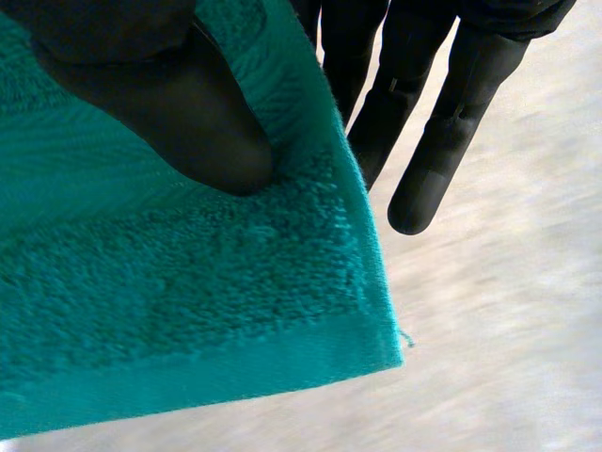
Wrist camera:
Camera distance of pixel column 587, row 69? Reply in plain English.
It's roughly 0.679 metres from the lens.

Depth of pixel column 589, row 332 from the viewer? Reply in plain English.
Pixel column 589, row 332 sits about 0.748 metres away.

Please tell me the depth of pixel column 548, row 372 as seen from the camera. Reply in plain English.
Depth: 0.745 metres.

